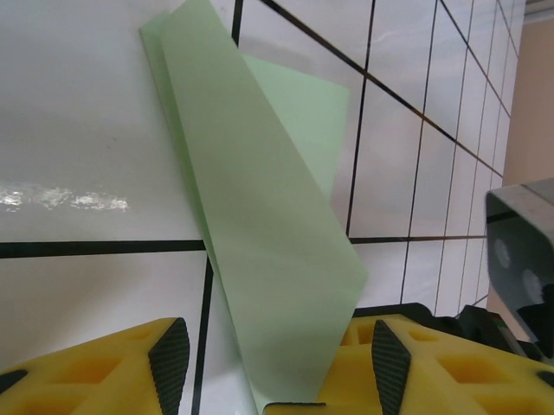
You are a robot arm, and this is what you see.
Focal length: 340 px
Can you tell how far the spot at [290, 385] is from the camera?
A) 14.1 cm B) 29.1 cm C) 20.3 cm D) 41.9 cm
A) 14.1 cm
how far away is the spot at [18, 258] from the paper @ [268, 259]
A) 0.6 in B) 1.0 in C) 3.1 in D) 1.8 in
C) 3.1 in
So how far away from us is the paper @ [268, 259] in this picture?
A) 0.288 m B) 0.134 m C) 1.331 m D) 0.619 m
B) 0.134 m
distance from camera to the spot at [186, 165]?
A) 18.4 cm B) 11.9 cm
B) 11.9 cm
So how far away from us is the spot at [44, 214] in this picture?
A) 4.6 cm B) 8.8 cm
B) 8.8 cm
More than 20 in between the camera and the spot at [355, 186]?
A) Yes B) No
B) No
